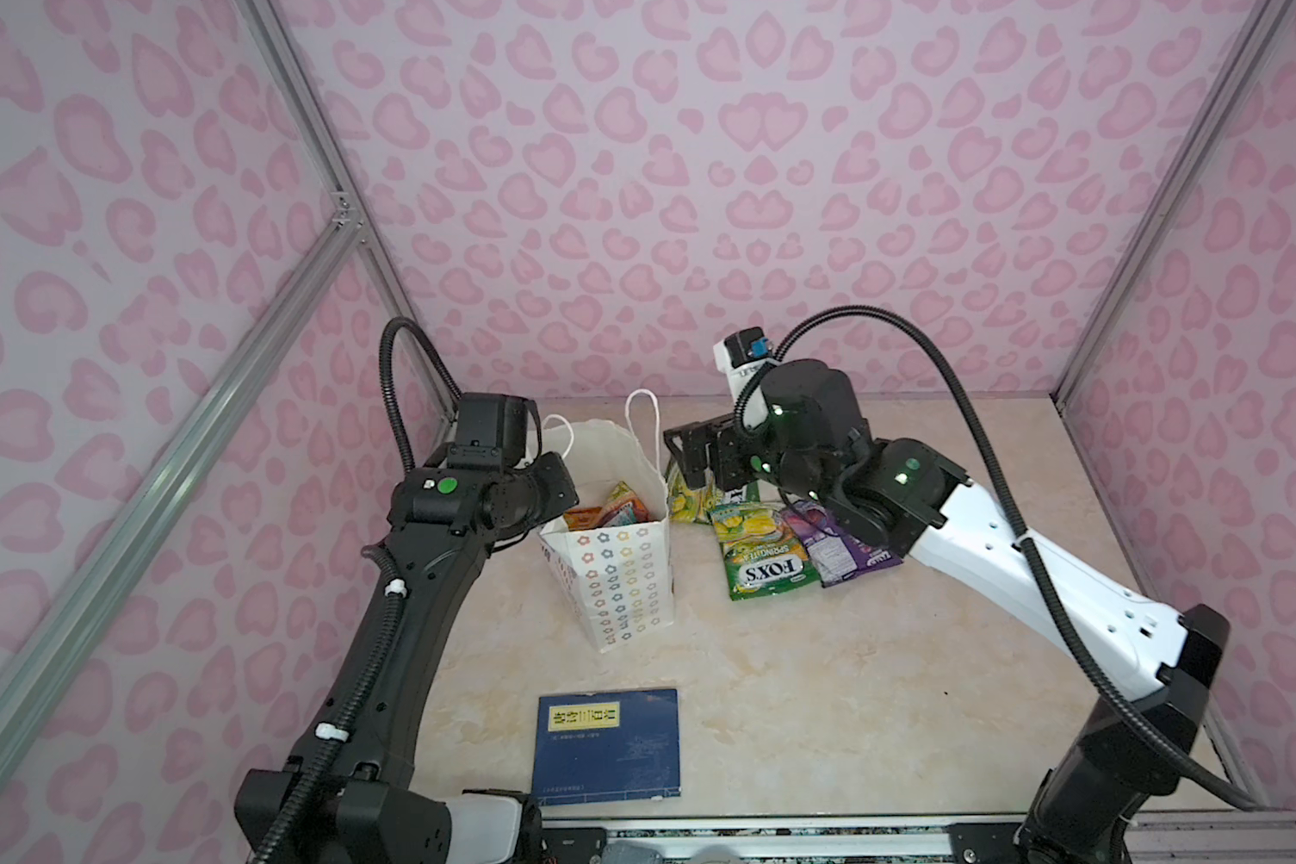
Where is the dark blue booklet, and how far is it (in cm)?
(621, 733), 84.1 cm
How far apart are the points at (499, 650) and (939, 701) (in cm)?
61.5
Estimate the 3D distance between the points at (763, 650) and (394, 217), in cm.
84.4
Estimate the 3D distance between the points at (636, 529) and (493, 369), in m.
0.62
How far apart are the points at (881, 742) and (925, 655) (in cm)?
14.3
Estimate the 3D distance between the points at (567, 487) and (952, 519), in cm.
40.1
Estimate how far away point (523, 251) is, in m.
1.03
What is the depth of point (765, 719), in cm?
85.5
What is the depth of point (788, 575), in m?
0.97
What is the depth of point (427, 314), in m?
1.11
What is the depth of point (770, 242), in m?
1.02
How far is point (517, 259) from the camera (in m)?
1.03
